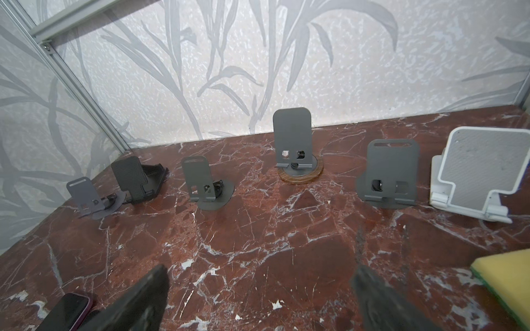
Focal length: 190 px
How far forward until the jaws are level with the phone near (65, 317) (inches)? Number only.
3.8

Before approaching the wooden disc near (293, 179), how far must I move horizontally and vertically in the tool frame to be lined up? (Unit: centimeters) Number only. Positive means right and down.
(7.3, 9.9)

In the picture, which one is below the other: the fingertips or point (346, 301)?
point (346, 301)

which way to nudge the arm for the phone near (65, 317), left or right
left

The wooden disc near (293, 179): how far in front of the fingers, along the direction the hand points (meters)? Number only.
0.254

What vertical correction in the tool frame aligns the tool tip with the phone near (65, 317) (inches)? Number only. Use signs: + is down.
9.0

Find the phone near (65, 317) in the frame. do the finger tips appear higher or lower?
higher

